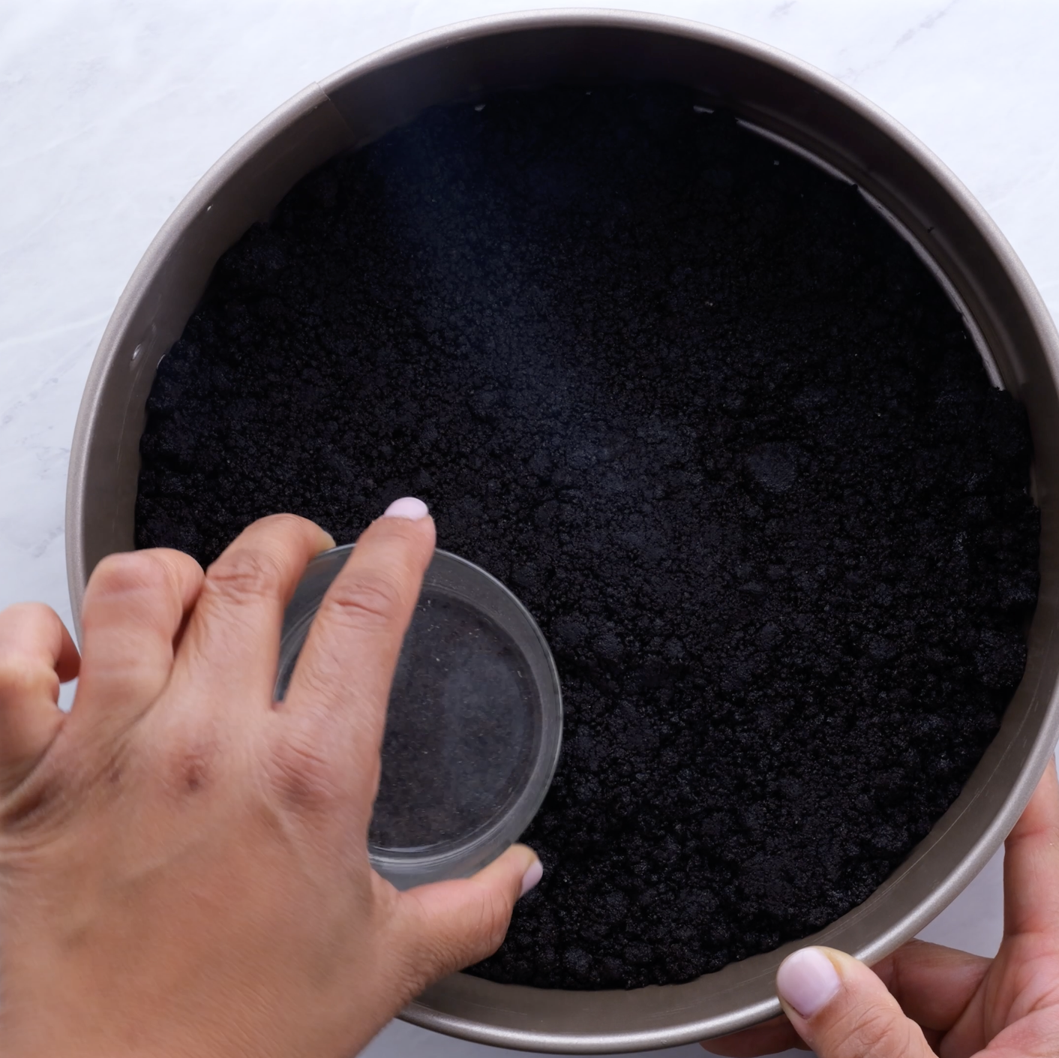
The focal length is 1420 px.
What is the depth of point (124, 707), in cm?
27.1
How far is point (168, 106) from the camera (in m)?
0.39
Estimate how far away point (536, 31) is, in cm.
32.5
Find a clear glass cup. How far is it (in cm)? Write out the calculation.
Position in the image: (454, 719)
Edges: (434, 554), (472, 872)
Apparent size = √((472 − 434)² + (872 − 554)²) = 320 px
Physical size ≈ 7.7 cm
Depth = focal length × physical size ÷ apparent size = 1420 × 7.7 ÷ 320 = 34.2 cm
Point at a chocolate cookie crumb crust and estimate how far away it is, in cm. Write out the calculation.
Position in the image: (645, 493)
Edges: (352, 156), (925, 829)
Apparent size = √((925 − 352)² + (829 − 156)²) = 884 px
Physical size ≈ 21.5 cm
Depth = focal length × physical size ÷ apparent size = 1420 × 21.5 ÷ 884 = 34.5 cm
